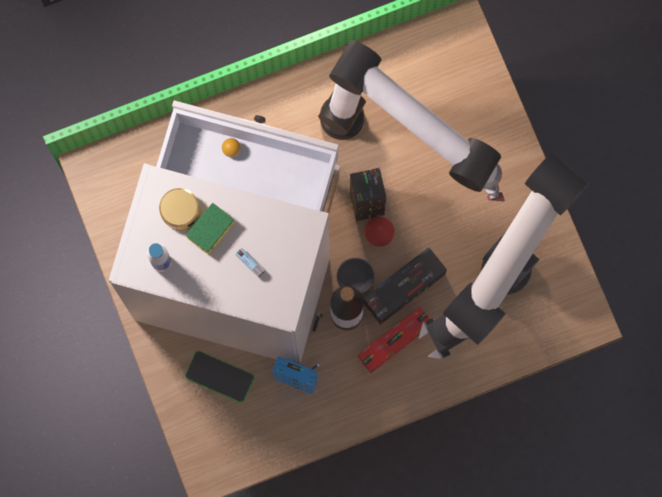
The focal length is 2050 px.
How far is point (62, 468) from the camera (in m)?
5.666
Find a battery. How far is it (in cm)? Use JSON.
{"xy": [250, 262], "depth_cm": 435.7}
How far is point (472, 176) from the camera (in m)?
4.437
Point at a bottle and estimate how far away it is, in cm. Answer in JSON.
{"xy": [159, 257], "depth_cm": 425.6}
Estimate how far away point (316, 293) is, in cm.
476.3
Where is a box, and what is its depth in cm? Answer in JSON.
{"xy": [405, 286], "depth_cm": 483.1}
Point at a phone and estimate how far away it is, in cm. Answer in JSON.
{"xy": [219, 376], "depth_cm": 485.7}
